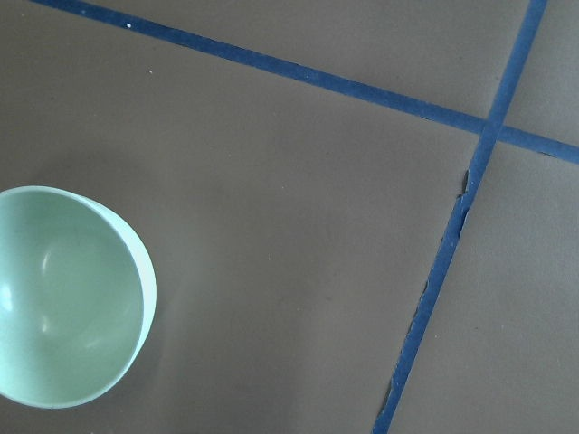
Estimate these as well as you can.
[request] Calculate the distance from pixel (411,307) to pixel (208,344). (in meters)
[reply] 0.142
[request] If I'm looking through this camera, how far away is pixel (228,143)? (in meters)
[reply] 0.284
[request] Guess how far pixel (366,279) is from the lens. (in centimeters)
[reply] 28.0
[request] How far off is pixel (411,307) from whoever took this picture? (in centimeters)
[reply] 27.8
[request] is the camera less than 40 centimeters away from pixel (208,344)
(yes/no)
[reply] yes
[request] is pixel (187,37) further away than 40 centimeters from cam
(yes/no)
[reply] no
